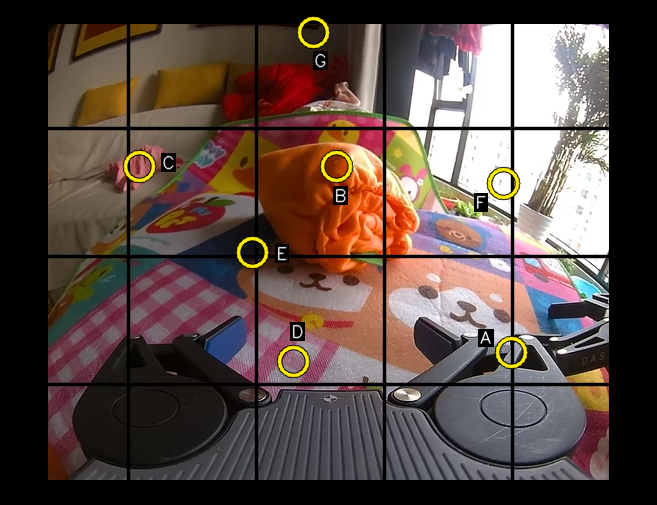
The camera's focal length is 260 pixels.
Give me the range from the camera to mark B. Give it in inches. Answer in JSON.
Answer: {"estimate_in": 9.4}
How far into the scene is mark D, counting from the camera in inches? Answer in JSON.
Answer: {"estimate_in": 6.4}
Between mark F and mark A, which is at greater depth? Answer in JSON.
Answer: {"estimate": "mark F"}
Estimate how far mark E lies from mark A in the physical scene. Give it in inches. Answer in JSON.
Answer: {"estimate_in": 9.9}
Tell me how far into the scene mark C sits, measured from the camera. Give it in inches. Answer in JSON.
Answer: {"estimate_in": 28.6}
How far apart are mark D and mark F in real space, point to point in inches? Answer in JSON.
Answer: {"estimate_in": 110.1}
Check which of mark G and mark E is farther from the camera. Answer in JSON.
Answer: {"estimate": "mark G"}
